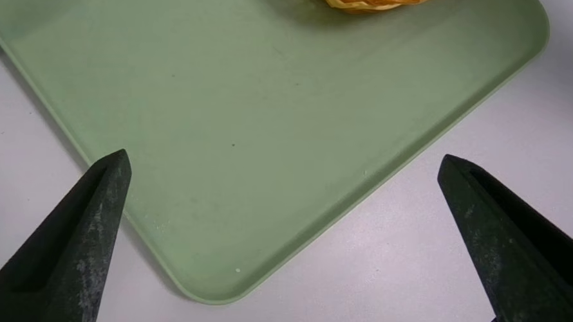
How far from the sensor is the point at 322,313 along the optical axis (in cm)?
29.4

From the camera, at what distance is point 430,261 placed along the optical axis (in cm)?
32.5

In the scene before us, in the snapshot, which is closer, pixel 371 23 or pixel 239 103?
pixel 239 103

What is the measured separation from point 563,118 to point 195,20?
324 mm

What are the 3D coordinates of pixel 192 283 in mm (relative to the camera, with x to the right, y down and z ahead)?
(-64, 82, 271)

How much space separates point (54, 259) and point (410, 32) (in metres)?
0.335

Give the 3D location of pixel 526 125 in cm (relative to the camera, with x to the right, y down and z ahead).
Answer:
(20.3, -3.0, 37.1)

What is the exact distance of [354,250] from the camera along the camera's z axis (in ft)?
1.015

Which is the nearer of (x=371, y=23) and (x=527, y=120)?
(x=371, y=23)

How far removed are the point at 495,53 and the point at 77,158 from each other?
346 millimetres

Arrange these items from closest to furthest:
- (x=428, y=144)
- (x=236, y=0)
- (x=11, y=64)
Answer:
1. (x=11, y=64)
2. (x=236, y=0)
3. (x=428, y=144)

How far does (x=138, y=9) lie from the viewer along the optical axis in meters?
0.292

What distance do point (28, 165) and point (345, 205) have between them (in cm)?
21.9

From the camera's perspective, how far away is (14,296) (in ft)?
0.221

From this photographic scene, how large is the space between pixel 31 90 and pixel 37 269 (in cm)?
23.9

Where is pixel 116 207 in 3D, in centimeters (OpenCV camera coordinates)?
(-4.5, 1.2, 10.6)

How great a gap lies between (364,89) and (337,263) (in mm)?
135

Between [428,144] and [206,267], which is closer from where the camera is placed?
[206,267]

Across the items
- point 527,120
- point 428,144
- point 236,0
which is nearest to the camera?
point 236,0

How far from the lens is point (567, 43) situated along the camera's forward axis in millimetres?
399

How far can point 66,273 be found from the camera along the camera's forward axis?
74mm

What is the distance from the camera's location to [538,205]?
1.184 ft

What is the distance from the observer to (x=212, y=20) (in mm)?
306
